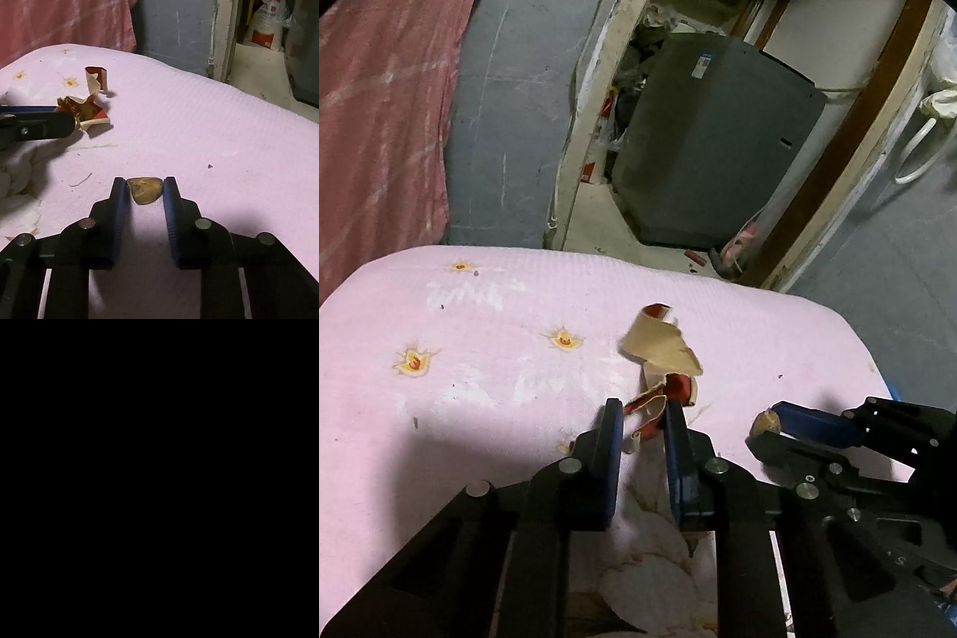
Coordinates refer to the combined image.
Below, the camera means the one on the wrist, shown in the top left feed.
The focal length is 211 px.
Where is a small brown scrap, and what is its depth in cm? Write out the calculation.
Pixel: (144, 190)
Opposite edges: (145, 176), (145, 205)
Size in pixels = 205 - 176 = 29 px
Actual size ~ 1.6 cm
Depth = focal length * actual size / size in pixels = 211 * 1.6 / 29 = 11.6 cm
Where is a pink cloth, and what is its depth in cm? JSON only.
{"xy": [245, 141], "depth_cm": 13.4}
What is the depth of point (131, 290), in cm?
8.1
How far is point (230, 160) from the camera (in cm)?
12.6
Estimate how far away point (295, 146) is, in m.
0.124
